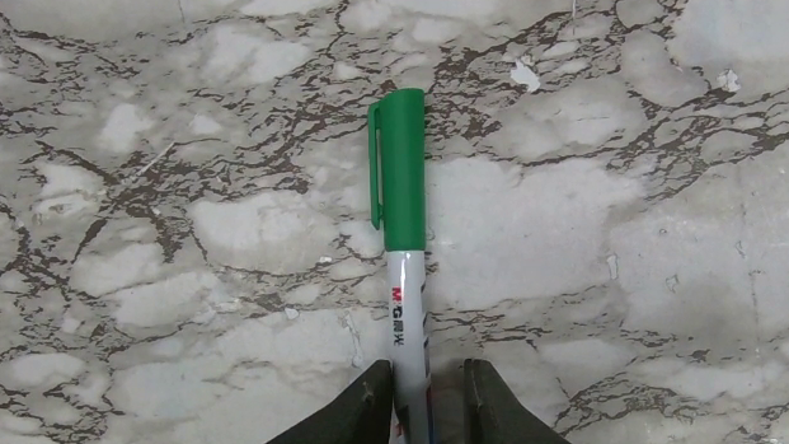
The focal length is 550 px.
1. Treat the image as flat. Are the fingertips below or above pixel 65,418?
Above.
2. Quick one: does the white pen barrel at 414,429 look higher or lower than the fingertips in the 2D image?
Lower.
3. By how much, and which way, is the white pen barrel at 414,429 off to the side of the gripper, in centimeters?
Left: 0.3 centimetres.
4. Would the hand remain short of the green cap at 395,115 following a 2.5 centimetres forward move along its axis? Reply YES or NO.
YES.
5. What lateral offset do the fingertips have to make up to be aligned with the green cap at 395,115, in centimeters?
Left: 0.7 centimetres.
